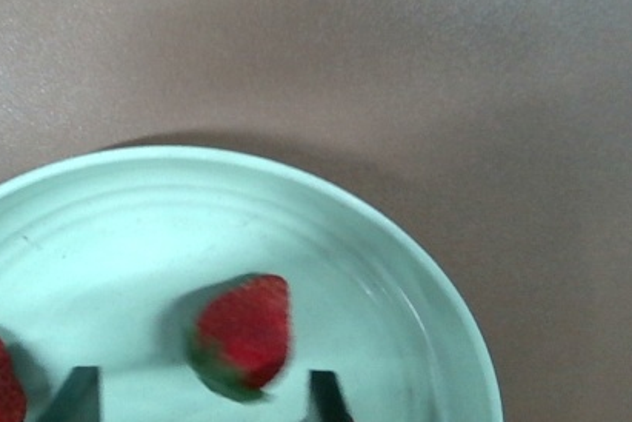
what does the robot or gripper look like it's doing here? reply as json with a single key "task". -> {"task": "reaching toward a strawberry on a plate, probably to pick it up or just after placing it"}
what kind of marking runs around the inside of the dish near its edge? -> faint concentric rings
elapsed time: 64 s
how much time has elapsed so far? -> 64 seconds have elapsed.
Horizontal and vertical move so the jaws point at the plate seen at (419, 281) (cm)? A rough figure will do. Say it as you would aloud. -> right by six centimetres and up by four centimetres
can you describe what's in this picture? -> a pale mint green plate sits on a brownish surface, with a red strawberry-like fruit on it and part of another red one at the left edge. two dark gripper tips poke in at the bottom of the view.
